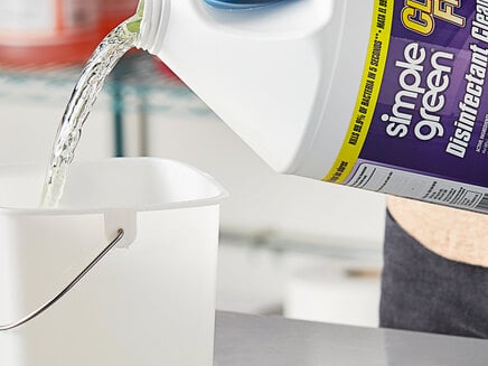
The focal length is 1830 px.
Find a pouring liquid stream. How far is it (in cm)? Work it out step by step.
Position in the image: (85, 105)
Opposite edges: (40, 206), (139, 9)
Size in pixels = sqrt((139 - 40)^2 + (206 - 9)^2) = 220 px
Physical size ≈ 14.0 cm
Distance = focal length * physical size / size in pixels = 1830 * 14.0 / 220 = 116.5 cm
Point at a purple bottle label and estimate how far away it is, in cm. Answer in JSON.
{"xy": [459, 87], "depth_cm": 109.1}
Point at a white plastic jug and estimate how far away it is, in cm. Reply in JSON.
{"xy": [406, 76], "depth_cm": 108.2}
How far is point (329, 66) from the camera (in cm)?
107.0
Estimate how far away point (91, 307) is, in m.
1.116
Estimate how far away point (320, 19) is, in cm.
107.1
